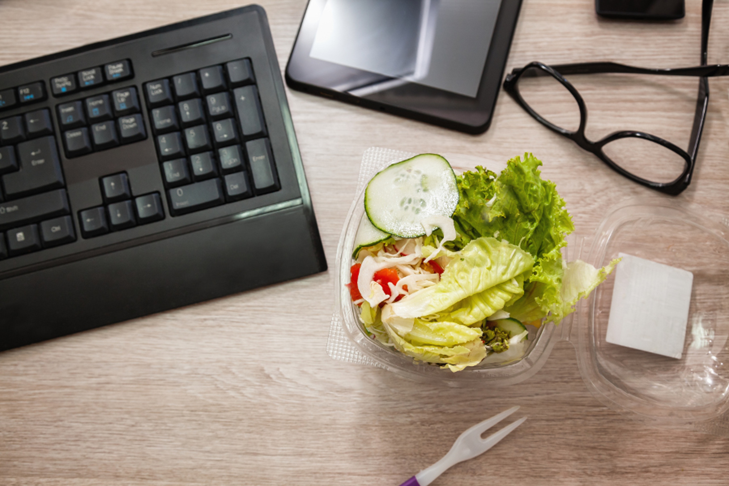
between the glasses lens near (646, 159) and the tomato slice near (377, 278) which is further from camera The glasses lens
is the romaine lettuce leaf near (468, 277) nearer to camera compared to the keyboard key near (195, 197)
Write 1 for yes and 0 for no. 1
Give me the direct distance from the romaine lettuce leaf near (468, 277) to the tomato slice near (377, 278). 5.2 cm
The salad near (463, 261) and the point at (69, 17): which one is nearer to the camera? The salad near (463, 261)
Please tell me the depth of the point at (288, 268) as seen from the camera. 38.3 cm
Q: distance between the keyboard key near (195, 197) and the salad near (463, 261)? 17.5 cm
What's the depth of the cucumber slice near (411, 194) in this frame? 35.1 cm
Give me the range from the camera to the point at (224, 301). 39.4 cm
